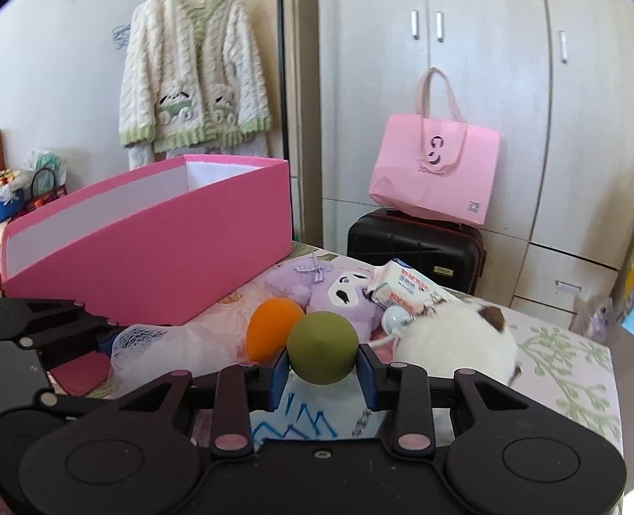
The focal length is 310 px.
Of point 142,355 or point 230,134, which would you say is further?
point 230,134

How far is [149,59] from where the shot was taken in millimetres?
734

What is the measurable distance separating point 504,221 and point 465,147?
0.266m

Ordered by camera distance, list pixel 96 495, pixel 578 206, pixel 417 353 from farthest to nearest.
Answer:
1. pixel 578 206
2. pixel 417 353
3. pixel 96 495

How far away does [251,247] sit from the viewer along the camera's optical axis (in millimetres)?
302

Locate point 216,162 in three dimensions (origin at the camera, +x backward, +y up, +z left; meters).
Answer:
(-0.383, 0.127, 0.133)

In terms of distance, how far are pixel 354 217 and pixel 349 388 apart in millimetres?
908

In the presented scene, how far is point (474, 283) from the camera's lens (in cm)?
72.6

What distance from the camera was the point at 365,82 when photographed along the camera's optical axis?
82.9 cm

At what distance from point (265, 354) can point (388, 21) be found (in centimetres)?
94.9

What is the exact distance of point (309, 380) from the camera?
0.425 feet

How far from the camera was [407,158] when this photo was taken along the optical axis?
2.504 feet

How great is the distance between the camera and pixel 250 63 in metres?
0.957

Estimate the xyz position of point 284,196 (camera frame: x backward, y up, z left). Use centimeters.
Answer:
(-32.5, 6.5, 3.4)

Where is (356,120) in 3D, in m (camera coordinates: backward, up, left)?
(-0.900, 0.431, -0.121)

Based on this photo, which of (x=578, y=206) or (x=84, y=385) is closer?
(x=84, y=385)

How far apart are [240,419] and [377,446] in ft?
0.105

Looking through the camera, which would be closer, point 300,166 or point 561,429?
point 561,429

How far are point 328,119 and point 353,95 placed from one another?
12.0cm

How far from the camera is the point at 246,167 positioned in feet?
1.161

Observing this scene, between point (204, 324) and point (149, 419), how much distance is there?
20.7 cm

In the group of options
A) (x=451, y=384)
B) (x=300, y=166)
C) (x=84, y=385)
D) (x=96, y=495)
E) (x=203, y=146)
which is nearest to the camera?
(x=96, y=495)

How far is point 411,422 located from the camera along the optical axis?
6.1cm
